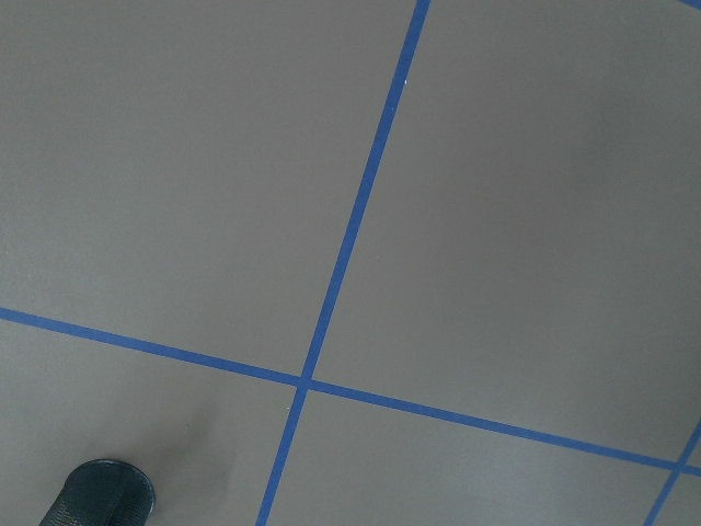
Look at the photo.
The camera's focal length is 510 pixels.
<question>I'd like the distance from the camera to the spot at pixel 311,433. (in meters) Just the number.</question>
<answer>0.476</answer>
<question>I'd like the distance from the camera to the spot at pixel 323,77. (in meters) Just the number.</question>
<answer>0.389</answer>
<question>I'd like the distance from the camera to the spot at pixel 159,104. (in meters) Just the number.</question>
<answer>0.385</answer>
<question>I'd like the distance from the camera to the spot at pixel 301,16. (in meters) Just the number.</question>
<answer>0.376</answer>
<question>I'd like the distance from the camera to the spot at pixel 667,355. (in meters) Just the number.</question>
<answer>0.485</answer>
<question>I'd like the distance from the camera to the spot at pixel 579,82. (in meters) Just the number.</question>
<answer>0.407</answer>
